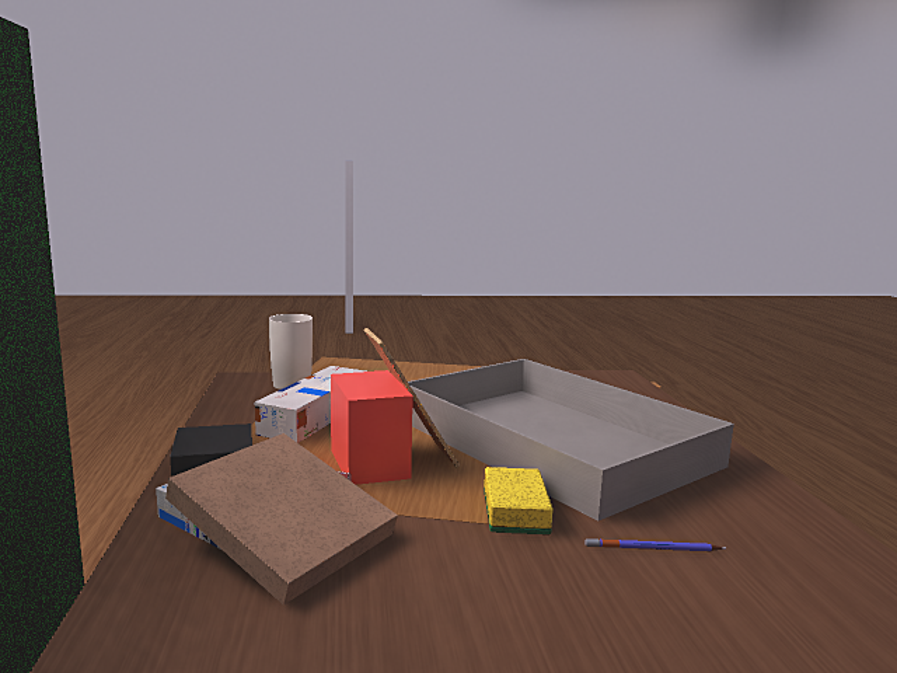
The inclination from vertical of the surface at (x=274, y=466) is 74°.
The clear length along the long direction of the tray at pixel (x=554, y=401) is 34.3 cm.
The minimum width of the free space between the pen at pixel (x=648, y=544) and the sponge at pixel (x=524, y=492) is 3.4 cm.
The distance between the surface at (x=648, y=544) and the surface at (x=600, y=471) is 8.2 cm.
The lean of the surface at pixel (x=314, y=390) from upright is 89°.
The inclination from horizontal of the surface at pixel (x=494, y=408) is 0°.
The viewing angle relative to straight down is 77°.
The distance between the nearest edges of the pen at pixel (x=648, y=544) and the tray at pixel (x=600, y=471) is 4.6 cm.
